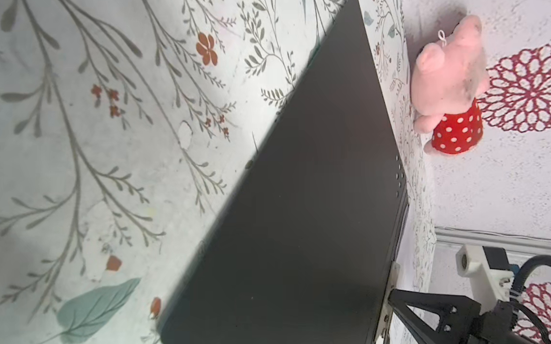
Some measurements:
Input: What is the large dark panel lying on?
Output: It is lying on a white surface printed with leafy stems and small flowers.
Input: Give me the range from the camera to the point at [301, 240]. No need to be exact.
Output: 24 cm
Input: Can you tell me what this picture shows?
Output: A sideways view of a dark, flat, laptop-like object on a white surface with a leafy floral print, with a pink plush toy in red polka dots beyond it and a black gripper at the edge.
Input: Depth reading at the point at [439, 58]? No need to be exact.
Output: 47 cm
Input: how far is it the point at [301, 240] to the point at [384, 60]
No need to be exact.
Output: 26 cm
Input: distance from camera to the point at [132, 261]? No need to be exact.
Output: 13 cm
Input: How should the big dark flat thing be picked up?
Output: Grip it gently by its edges and keep it level so it doesn't slip or get scratched.
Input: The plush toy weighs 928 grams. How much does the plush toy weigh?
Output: The plush toy weighs 928 grams.
